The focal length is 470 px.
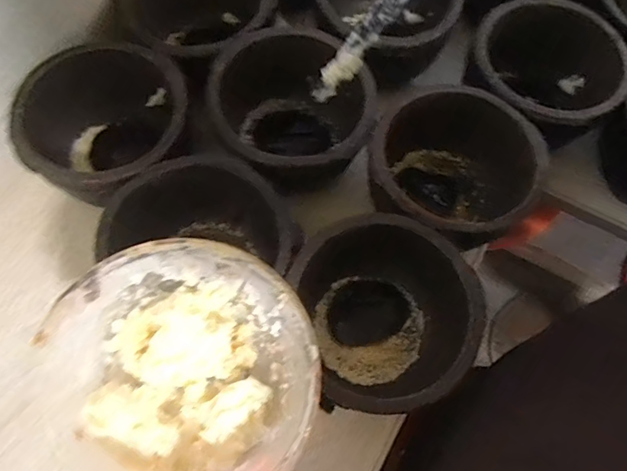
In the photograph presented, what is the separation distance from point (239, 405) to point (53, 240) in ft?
0.945

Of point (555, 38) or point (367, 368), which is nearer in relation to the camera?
point (367, 368)

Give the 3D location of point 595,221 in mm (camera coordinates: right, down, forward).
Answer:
(296, -15, 493)

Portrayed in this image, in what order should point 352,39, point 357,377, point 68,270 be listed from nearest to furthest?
point 352,39, point 357,377, point 68,270

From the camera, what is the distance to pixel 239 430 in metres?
0.277

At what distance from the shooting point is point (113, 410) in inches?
10.17

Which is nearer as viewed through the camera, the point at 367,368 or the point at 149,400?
the point at 149,400

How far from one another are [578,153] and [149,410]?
18.22 inches

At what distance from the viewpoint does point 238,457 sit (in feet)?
0.886

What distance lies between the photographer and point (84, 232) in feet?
1.523

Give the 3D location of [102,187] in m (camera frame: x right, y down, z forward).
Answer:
(-0.170, -0.039, 0.380)

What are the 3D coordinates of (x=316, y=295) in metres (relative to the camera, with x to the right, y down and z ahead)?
(0.003, 0.064, 0.502)

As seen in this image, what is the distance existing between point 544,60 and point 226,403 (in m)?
0.475

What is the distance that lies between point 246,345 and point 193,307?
4.6 cm

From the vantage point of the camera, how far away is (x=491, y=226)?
37.1 centimetres

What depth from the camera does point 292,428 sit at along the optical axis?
25.3 centimetres

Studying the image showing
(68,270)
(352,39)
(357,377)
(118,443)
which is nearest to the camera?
(118,443)

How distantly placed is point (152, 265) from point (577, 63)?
47.5 centimetres

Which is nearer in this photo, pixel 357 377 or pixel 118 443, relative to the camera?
pixel 118 443

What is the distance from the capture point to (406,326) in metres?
0.414

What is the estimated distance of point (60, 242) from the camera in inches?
18.03

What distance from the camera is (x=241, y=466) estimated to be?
0.263m

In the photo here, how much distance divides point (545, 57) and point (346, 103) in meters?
0.222
